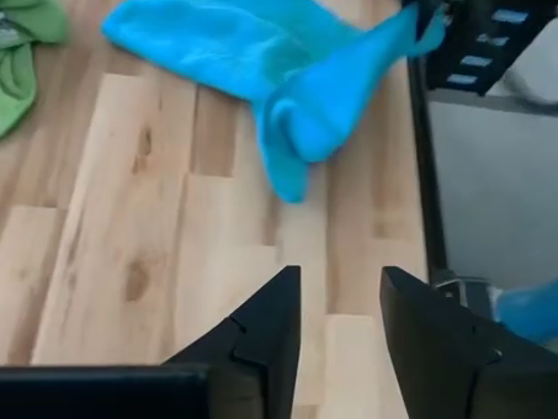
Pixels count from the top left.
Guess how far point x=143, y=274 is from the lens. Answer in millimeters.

332mm

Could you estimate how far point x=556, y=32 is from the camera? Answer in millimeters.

1650mm

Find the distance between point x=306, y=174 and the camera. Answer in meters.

0.376m

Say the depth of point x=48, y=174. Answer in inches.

14.1in

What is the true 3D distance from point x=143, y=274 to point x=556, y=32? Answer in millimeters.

2042mm

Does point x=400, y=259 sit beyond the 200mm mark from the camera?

Yes

